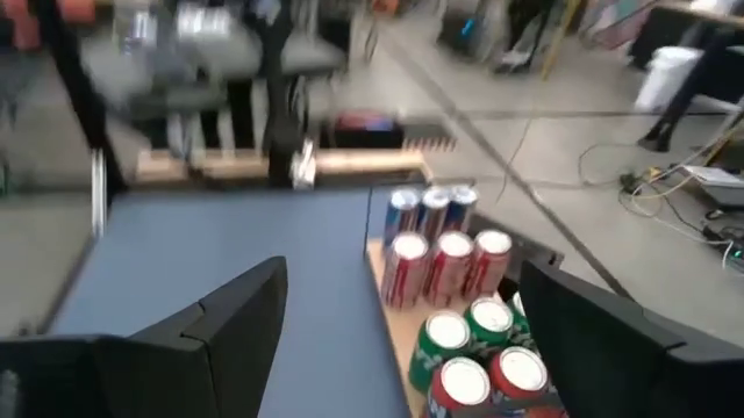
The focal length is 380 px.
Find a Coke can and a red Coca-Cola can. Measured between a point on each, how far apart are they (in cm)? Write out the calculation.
Coke can: pixel (407, 267), depth ≈ 57.3 cm
Red Coca-Cola can: pixel (492, 247), depth ≈ 59.8 cm
Gap in the image plane ≈ 14.0 cm
Depth gap = 59.8 - 57.3 = 2.5 cm
Straight-line distance = √(gap in the image plane² + depth gap²) = √(14.0² + 2.5²) = 14.2 cm
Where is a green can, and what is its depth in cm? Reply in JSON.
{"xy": [443, 340], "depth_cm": 45.1}
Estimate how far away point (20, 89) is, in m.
2.639
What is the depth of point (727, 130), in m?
3.135
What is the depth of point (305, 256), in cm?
77.6
